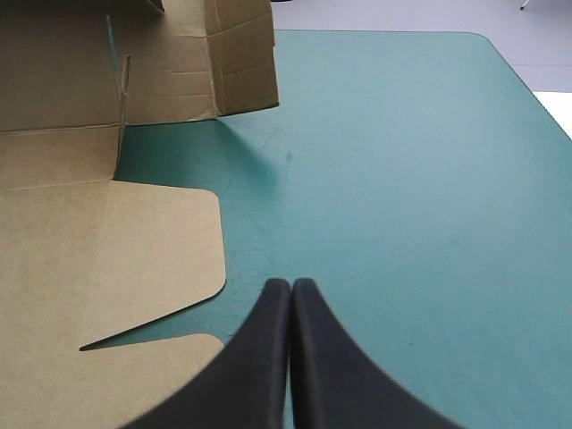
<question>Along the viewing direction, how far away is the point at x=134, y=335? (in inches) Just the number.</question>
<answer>11.7</answer>
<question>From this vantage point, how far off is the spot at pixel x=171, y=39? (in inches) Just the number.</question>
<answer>19.2</answer>
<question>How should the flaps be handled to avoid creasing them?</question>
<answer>Fold gently along the existing creases.</answer>
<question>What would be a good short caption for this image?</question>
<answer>Open cardboard box on teal table</answer>
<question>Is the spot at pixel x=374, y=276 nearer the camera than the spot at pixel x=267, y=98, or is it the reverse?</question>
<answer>spot at pixel x=374, y=276</answer>
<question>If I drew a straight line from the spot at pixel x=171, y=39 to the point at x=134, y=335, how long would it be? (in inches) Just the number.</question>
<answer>12.8</answer>
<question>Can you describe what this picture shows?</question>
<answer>An open brown cardboard box with its flaps spread out sits at the left of a teal tabletop, with a dark gripper at the bottom of the view.</answer>
